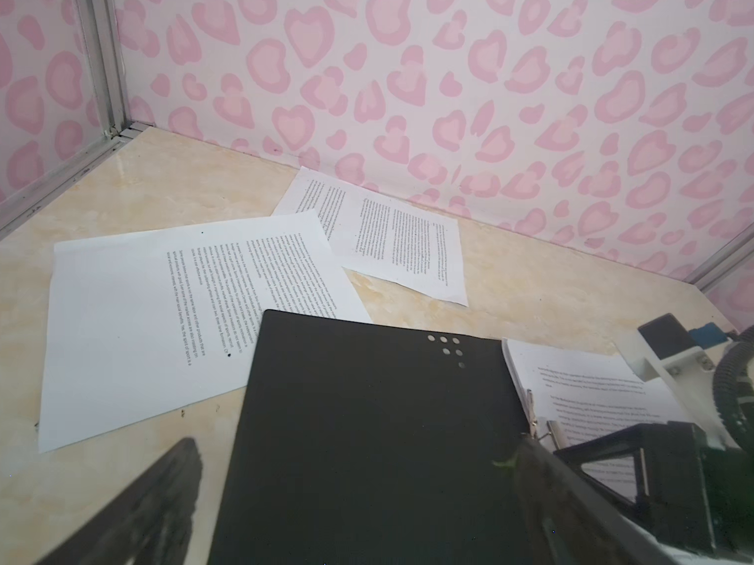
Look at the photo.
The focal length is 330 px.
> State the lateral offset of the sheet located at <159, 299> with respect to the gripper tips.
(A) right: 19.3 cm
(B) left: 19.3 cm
B
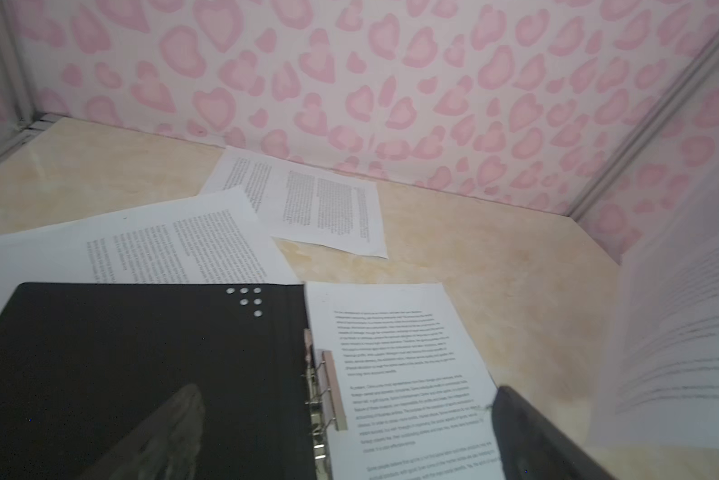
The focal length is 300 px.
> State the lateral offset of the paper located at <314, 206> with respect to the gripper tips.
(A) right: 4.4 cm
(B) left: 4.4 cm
B
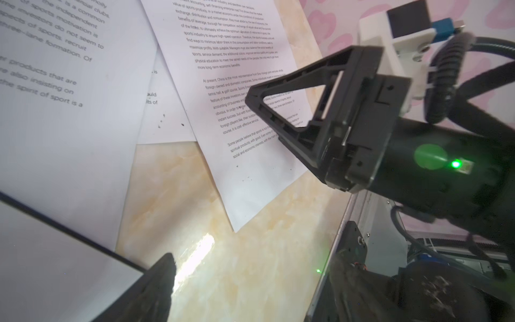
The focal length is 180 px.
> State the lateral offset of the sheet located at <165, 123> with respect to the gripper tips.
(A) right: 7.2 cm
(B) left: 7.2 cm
B
